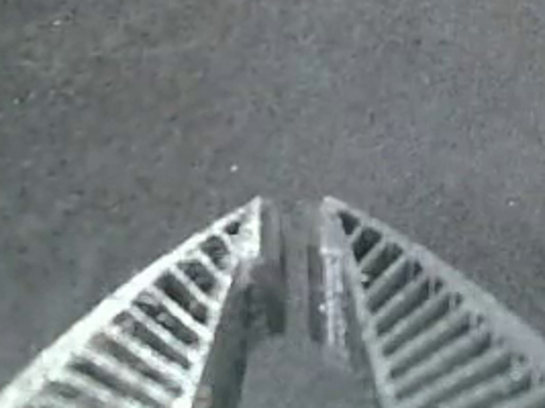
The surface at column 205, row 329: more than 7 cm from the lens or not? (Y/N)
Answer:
Y
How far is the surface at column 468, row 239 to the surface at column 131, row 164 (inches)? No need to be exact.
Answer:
approx. 3 in
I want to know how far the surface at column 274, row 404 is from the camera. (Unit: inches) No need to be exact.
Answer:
approx. 7 in
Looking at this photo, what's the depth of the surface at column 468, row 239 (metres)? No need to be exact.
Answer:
approx. 0.18 m
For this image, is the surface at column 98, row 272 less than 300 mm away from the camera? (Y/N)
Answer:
Y
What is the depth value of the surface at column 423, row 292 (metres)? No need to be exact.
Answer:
approx. 0.11 m
